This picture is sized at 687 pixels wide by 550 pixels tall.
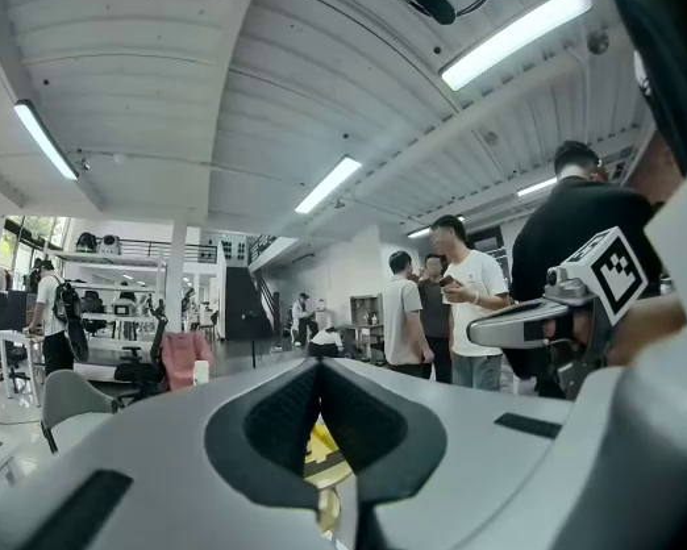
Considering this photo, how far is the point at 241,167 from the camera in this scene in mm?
1989

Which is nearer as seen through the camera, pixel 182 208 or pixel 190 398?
pixel 190 398

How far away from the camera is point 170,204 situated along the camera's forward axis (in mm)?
2420

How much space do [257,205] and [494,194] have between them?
13.287 feet

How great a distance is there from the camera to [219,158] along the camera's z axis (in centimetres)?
174.8

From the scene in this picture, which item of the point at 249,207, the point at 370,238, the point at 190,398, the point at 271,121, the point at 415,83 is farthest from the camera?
the point at 370,238

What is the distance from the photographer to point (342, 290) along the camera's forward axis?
4.78 m

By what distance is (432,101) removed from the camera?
53.77 inches

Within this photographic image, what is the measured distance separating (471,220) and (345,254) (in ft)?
9.57

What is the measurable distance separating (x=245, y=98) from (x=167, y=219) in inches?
100.59

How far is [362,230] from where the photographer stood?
4.33 m

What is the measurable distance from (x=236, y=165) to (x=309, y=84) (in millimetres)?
1306

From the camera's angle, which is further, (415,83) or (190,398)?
(415,83)

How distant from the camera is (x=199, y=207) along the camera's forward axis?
8.269ft

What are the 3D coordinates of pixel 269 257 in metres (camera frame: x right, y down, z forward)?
(-2.000, -0.467, 5.105)

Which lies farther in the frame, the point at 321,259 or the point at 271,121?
the point at 321,259

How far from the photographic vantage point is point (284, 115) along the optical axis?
4.568 feet

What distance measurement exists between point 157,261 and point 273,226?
2.12 meters

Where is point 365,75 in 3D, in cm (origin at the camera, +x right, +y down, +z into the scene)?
(22.0, -151.1, 111.2)

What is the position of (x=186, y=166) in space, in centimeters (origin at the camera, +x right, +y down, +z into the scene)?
(-185.2, -128.6, 172.6)

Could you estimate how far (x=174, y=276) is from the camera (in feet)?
8.08

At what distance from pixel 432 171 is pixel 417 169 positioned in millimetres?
241

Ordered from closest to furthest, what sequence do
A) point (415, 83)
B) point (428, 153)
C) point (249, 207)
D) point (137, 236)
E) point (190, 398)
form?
point (190, 398), point (415, 83), point (428, 153), point (249, 207), point (137, 236)
